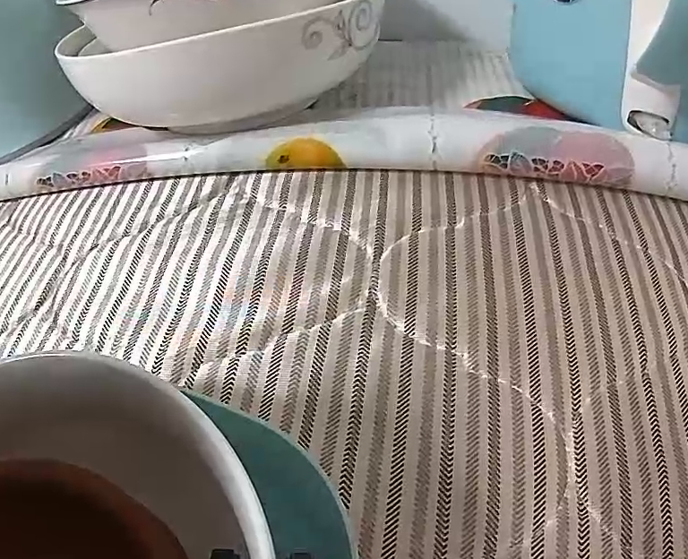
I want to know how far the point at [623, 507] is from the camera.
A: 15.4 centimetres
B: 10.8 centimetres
A
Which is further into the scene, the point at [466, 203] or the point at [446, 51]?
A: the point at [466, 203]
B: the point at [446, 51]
B
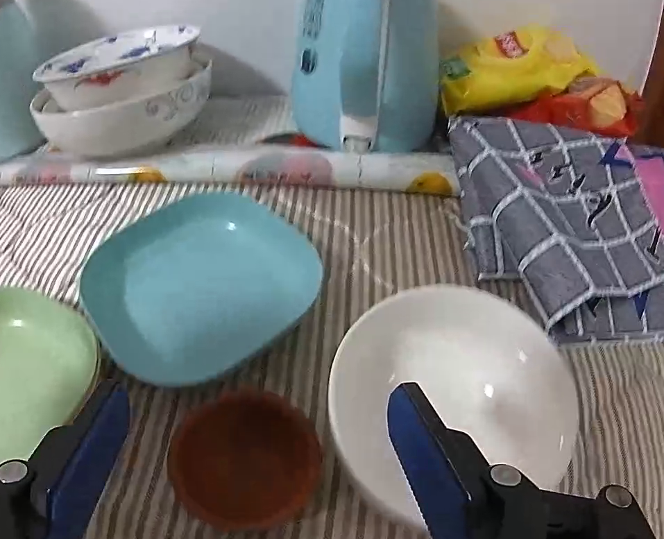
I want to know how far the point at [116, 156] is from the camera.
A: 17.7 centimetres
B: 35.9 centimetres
B
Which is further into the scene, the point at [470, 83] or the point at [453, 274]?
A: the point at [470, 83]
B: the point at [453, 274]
A
